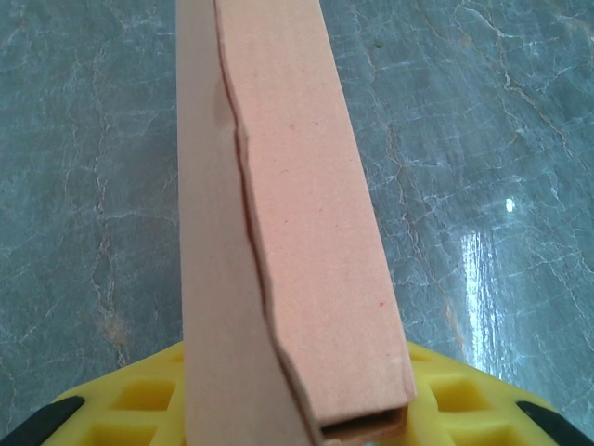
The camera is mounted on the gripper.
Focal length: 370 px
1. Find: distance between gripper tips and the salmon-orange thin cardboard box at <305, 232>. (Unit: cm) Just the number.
4.9
